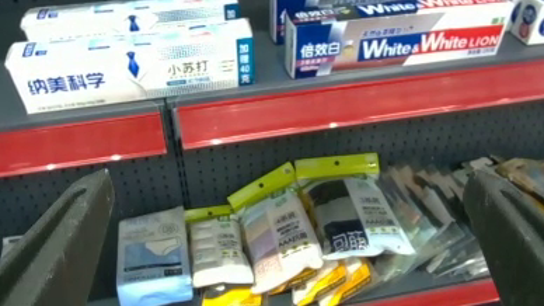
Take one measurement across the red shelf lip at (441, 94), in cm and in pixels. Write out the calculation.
Actual size ≈ 3.8 cm
Endpoints: (439, 73), (444, 110)
Apparent size = √((444 - 439)² + (110 - 73)²) = 37 px
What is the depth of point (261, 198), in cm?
84.0
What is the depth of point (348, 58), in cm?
44.7
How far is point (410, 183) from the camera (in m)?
0.873
